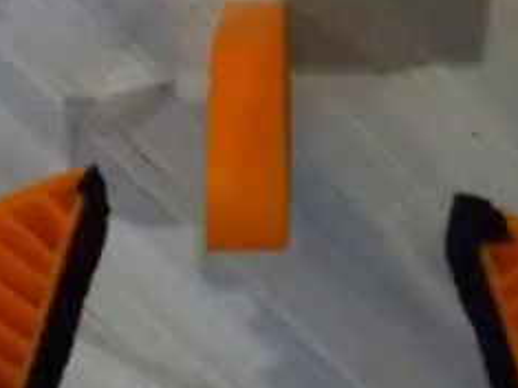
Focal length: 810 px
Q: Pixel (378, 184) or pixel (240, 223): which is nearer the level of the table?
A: pixel (378, 184)
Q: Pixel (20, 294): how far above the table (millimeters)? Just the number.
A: 132
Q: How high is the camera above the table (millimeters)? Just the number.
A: 252
